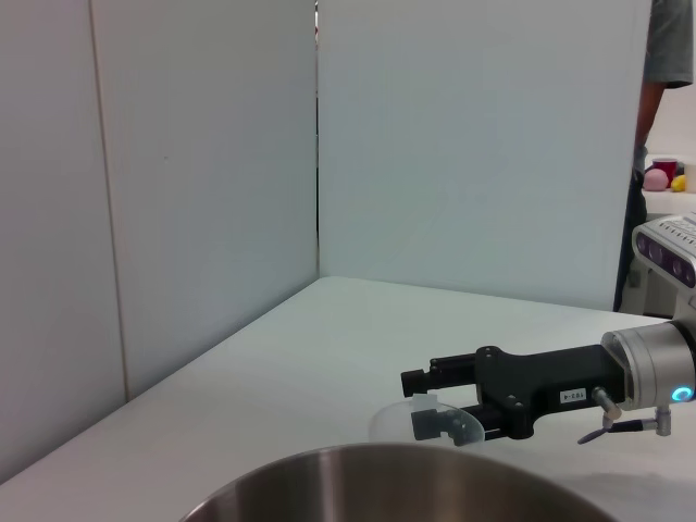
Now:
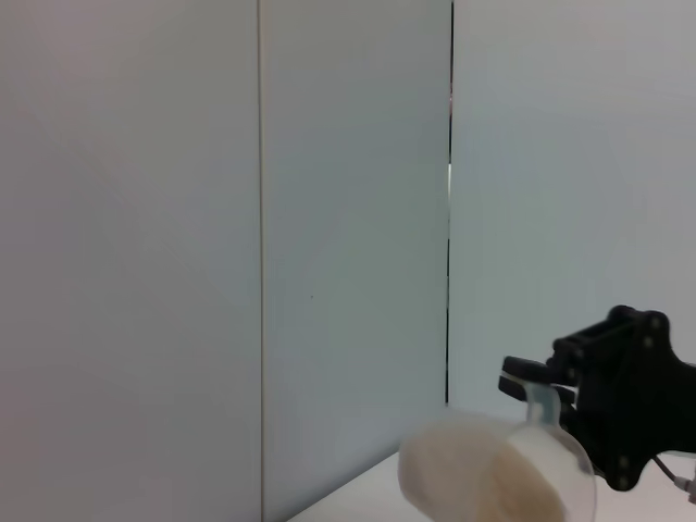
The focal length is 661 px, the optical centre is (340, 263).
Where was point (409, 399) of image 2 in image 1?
[279, 261]
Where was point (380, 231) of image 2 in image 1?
[240, 84]
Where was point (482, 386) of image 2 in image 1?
[351, 245]
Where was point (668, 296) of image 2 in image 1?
[526, 151]
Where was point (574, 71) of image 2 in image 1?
out of view
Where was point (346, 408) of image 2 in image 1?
[211, 273]
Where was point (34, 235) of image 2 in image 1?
out of view
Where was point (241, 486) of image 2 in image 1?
[99, 358]
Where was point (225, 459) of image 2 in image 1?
[77, 332]
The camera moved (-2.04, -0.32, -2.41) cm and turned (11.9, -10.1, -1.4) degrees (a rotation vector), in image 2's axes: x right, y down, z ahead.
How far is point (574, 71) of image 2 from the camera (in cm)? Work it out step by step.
Same point in image 1: out of view, so can't triangulate
Estimated depth ≈ 81.6 cm
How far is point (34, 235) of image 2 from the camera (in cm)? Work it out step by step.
Same point in image 1: out of view, so can't triangulate
Estimated depth ≈ 41.8 cm
